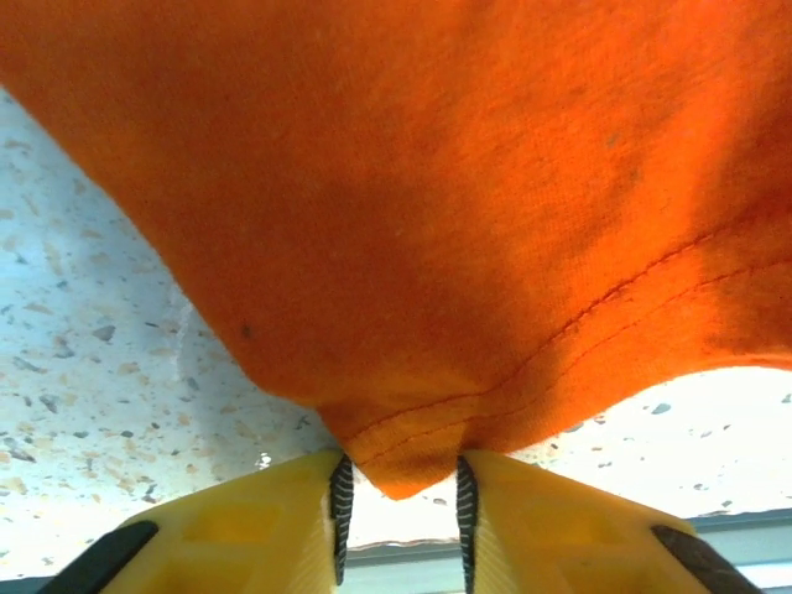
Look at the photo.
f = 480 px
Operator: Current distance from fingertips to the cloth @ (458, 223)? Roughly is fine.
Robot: 5cm
